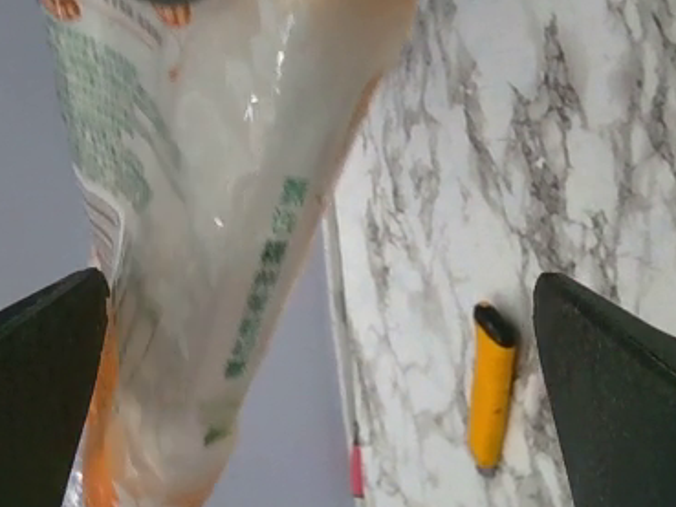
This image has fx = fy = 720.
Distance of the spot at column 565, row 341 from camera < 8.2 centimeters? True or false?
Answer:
False
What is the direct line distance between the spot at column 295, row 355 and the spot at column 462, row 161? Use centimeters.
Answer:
About 33.1 centimeters
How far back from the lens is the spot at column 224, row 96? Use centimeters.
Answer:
About 9.4 centimeters
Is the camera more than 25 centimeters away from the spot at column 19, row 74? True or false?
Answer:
True
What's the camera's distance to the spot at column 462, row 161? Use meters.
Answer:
About 0.528 meters
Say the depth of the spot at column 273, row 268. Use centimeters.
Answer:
About 10.3 centimeters
